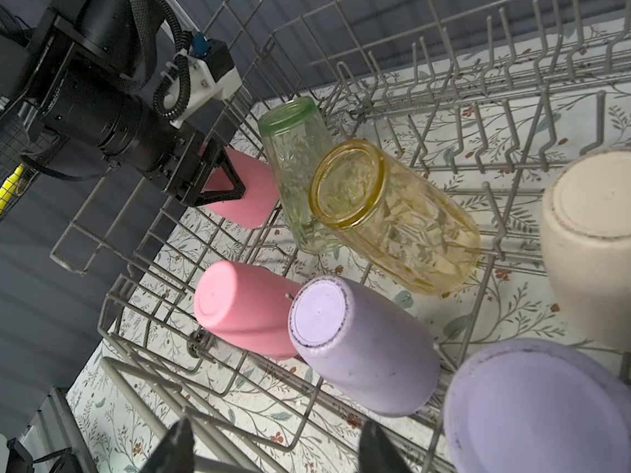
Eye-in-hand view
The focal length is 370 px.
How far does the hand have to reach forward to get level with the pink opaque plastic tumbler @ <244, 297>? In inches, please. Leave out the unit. 8.0
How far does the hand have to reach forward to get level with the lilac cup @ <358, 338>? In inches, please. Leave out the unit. 4.3
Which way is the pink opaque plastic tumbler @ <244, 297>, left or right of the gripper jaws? left
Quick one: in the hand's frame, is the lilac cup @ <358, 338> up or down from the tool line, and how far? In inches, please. down by 2.8
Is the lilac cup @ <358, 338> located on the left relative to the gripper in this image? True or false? false
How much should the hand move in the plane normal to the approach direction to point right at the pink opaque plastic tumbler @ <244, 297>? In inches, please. left by 0.9; down by 4.3
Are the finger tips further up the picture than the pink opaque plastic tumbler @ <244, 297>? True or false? false
